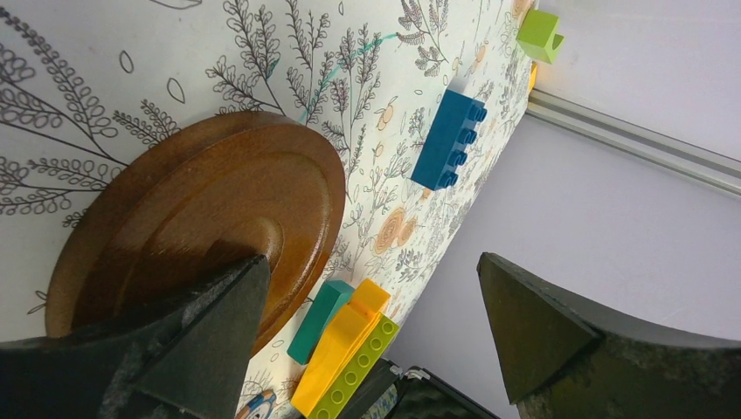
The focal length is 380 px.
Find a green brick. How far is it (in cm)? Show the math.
Location: (335, 291)
Edges: (295, 360), (342, 281)
Size in pixels = sqrt((342 - 295)**2 + (360 - 281)**2) = 92 px
Real size ~ 5.3 cm
Distance = focal length * real size / size in pixels = 380 * 5.3 / 92 = 21.9 cm
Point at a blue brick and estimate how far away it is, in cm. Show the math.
Location: (461, 113)
Edges: (431, 189), (467, 97)
Size in pixels = sqrt((467 - 431)**2 + (189 - 97)**2) = 99 px
Real size ~ 6.2 cm
Distance = focal length * real size / size in pixels = 380 * 6.2 / 99 = 23.8 cm
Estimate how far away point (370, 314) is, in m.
0.189
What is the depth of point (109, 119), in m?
0.083
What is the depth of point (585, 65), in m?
0.413
